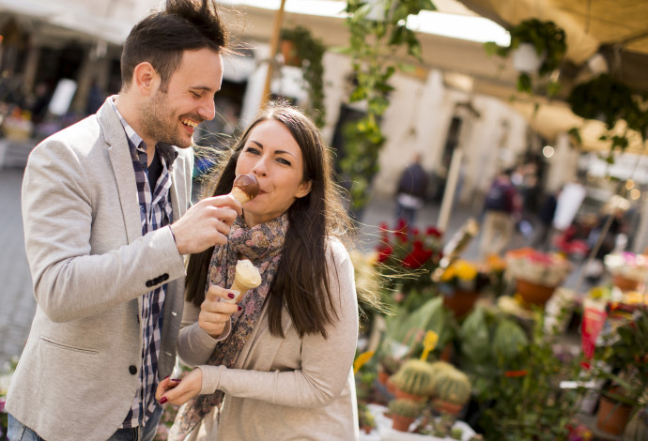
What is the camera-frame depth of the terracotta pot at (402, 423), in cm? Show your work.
Edge pixels: (391, 417), (413, 421)
Physical size across the view ≈ 12.5 cm
Apparent size = √((413 − 391)² + (421 − 417)²) = 22 px
Focal length ≈ 580 px
Depth = focal length × physical size / apparent size = 580 × 12.5 / 22 = 329.5 cm
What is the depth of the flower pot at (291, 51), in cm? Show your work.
Edge pixels: (284, 39), (294, 66)
Physical size across the view ≈ 23.0 cm
Apparent size = √((294 − 284)² + (66 − 39)²) = 29 px
Depth = focal length × physical size / apparent size = 580 × 23.0 / 29 = 460.0 cm
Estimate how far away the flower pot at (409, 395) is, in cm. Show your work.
Edge pixels: (393, 389), (426, 398)
Physical size across the view ≈ 19.8 cm
Apparent size = √((426 − 393)² + (398 − 389)²) = 34 px
Depth = focal length × physical size / apparent size = 580 × 19.8 / 34 = 337.8 cm
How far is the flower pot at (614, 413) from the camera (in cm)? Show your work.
Edge pixels: (597, 411), (628, 422)
Physical size across the view ≈ 20.2 cm
Apparent size = √((628 − 597)² + (422 − 411)²) = 33 px
Depth = focal length × physical size / apparent size = 580 × 20.2 / 33 = 355.0 cm
